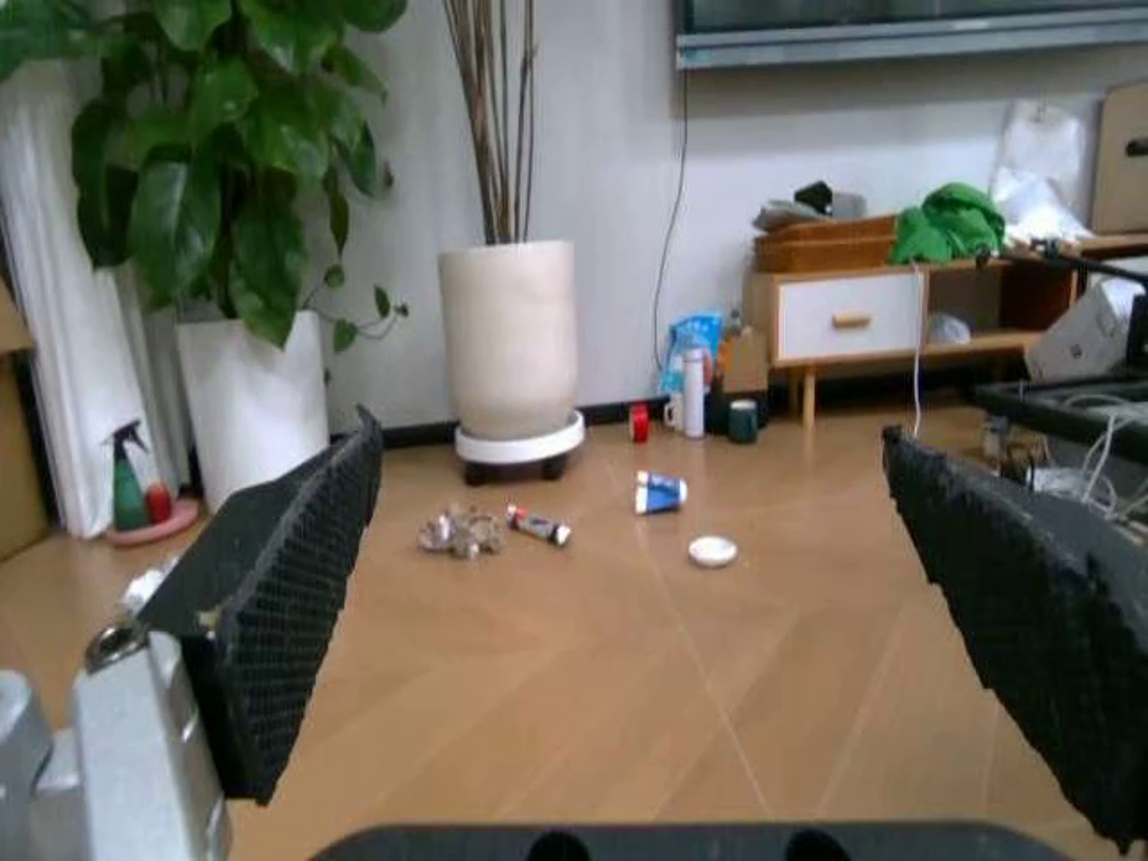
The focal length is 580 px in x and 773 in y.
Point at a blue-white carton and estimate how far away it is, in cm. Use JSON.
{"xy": [659, 492], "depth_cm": 139.7}
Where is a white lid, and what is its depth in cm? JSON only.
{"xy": [713, 549], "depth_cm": 116.8}
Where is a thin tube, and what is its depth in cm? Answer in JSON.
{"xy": [539, 524], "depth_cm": 133.9}
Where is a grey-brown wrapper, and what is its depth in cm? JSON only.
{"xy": [461, 531], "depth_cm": 128.7}
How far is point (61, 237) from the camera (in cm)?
147.0
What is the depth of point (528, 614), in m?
1.048
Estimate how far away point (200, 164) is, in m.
1.375
